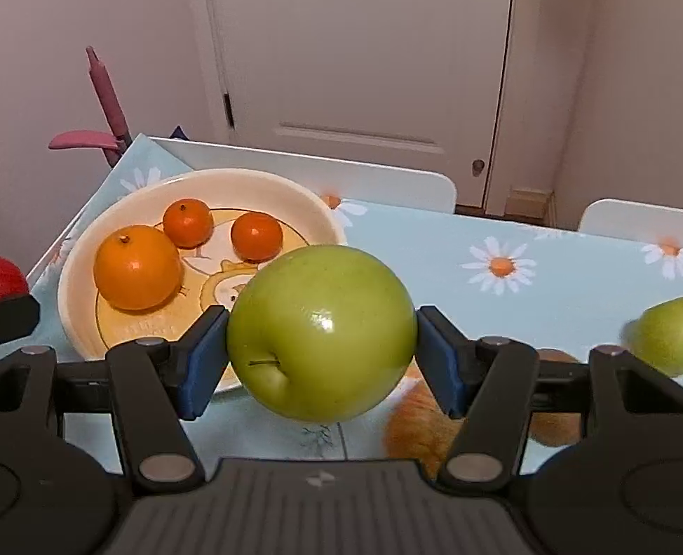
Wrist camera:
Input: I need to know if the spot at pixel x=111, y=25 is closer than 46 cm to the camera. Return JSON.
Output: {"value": false}
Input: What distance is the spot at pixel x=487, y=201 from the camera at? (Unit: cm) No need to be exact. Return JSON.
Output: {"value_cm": 148}
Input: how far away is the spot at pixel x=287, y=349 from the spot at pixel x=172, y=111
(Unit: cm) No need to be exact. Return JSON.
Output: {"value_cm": 130}
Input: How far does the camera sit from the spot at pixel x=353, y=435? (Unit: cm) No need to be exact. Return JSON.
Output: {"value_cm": 30}
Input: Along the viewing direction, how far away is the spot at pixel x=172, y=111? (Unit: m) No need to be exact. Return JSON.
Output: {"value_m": 1.27}
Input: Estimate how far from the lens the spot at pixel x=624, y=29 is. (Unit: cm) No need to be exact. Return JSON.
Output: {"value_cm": 76}
